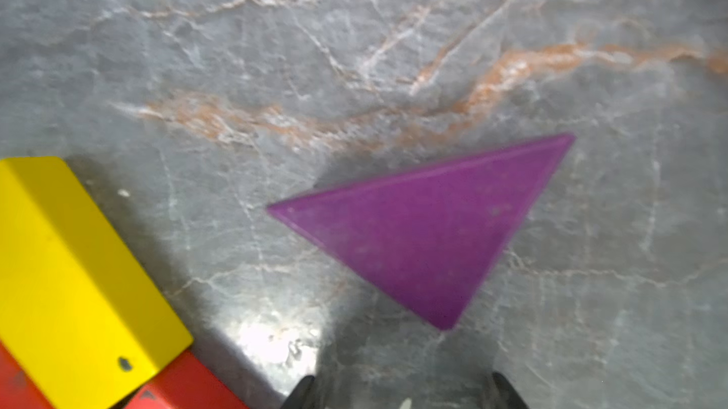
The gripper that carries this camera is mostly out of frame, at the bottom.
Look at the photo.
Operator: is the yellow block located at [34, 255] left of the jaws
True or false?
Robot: true
